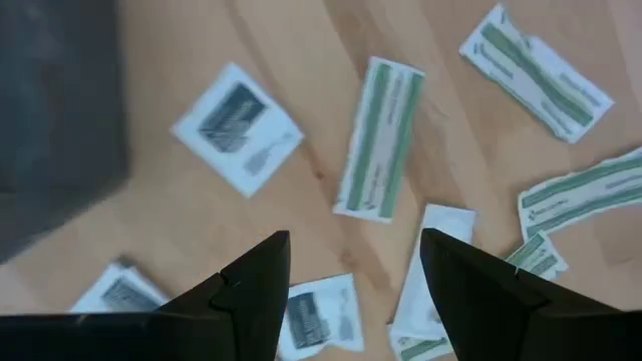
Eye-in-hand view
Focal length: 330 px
**Which is the more faraway one, the green strip at pixel [378, 137] or the spot at pixel [118, 326]?**
The green strip at pixel [378, 137]

**How far do you reckon the green strip at pixel [378, 137] is from the white square at pixel [238, 128]?**
3.1 inches

**What's the straight distance from the spot at pixel [603, 137] over to the spot at pixel [186, 174]?**
9.7 inches

**what's the real distance the spot at pixel [118, 326] to the spot at pixel [138, 38]**
7.2 inches

**Is the separation between the white square at pixel [238, 128] and the camera under 5 inches?**
No

**Calculate the distance from the spot at pixel [626, 32] to the spot at pixel [127, 242].**
12.2 inches

